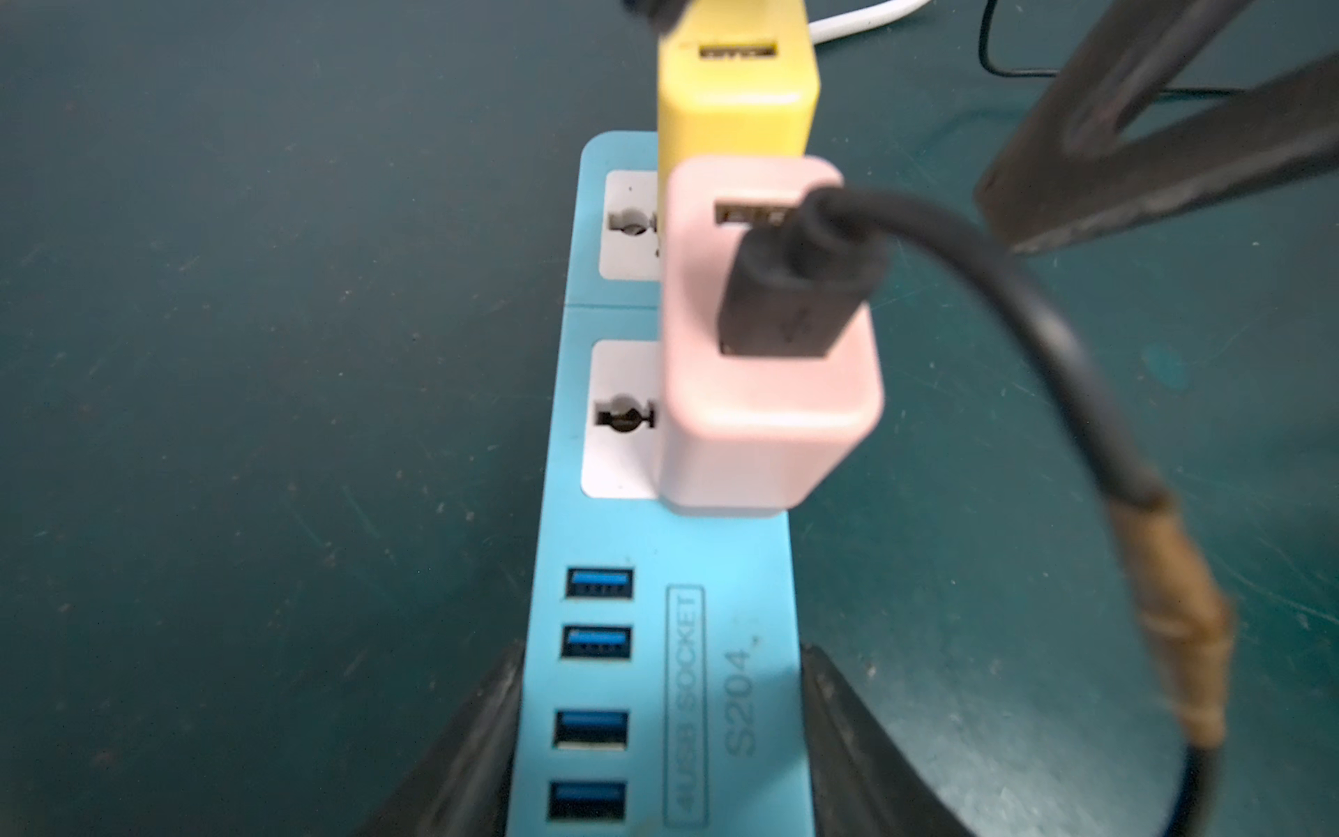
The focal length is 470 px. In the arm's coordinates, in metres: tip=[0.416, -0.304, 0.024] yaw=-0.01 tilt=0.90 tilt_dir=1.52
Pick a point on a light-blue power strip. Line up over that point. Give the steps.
Light-blue power strip: pixel (704, 768)
Spot straight below the gripper: (664, 674)
Error right in the picture ≈ 0.006 m
Error up in the picture ≈ -0.012 m
Picture right, in the arm's axes = (cos(yaw), sin(yaw)) = (cos(-0.01), sin(-0.01)) = (1.000, -0.010)
Picture up, in the arm's axes = (-sin(yaw), cos(yaw)) = (0.010, 1.000)
Move = error right · picture right + error up · picture up = 0.006 · (1.000, -0.010) + (-0.012) · (0.010, 1.000) = (0.006, -0.012) m
New position = tip + move = (0.416, -0.304) + (0.006, -0.012) = (0.422, -0.316) m
Distance to move = √(0.006² + (-0.012)²) = 0.013 m
Lined up already (within 0.02 m)? 0.013 < 0.02, so yes
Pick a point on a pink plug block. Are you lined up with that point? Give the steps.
Pink plug block: pixel (760, 425)
Spot straight below the gripper: (664, 674)
Error right in the picture ≈ 0.010 m
Error up in the picture ≈ 0.029 m
Picture right, in the arm's axes = (cos(yaw), sin(yaw)) = (cos(-0.01), sin(-0.01)) = (1.000, -0.010)
Picture up, in the arm's axes = (-sin(yaw), cos(yaw)) = (0.010, 1.000)
Move = error right · picture right + error up · picture up = 0.010 · (1.000, -0.010) + 0.029 · (0.010, 1.000) = (0.010, 0.029) m
New position = tip + move = (0.416, -0.304) + (0.010, 0.029) = (0.426, -0.275) m
Distance to move = √(0.010² + 0.029²) = 0.031 m
Lined up (within 0.02 m)? 0.031 ≥ 0.02, so no
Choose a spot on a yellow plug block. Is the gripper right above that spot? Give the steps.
Yellow plug block: pixel (736, 94)
Spot straight below the gripper: (664, 674)
Error right in the picture ≈ 0.008 m
Error up in the picture ≈ 0.076 m
Picture right, in the arm's axes = (cos(yaw), sin(yaw)) = (cos(-0.01), sin(-0.01)) = (1.000, -0.010)
Picture up, in the arm's axes = (-sin(yaw), cos(yaw)) = (0.010, 1.000)
Move = error right · picture right + error up · picture up = 0.008 · (1.000, -0.010) + 0.076 · (0.010, 1.000) = (0.009, 0.076) m
New position = tip + move = (0.416, -0.304) + (0.009, 0.076) = (0.425, -0.228) m
Distance to move = √(0.009² + 0.076²) = 0.077 m
Lined up (within 0.02 m)? 0.077 ≥ 0.02, so no
